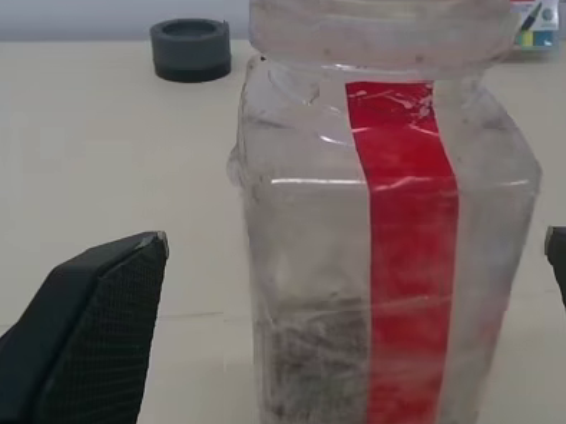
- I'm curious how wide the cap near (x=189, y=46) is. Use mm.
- about 61 millimetres
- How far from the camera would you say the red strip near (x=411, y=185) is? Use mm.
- about 84 millimetres
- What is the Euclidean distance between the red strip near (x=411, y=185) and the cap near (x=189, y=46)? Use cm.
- about 38.8 centimetres
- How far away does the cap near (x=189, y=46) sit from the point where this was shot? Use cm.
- about 43.7 centimetres
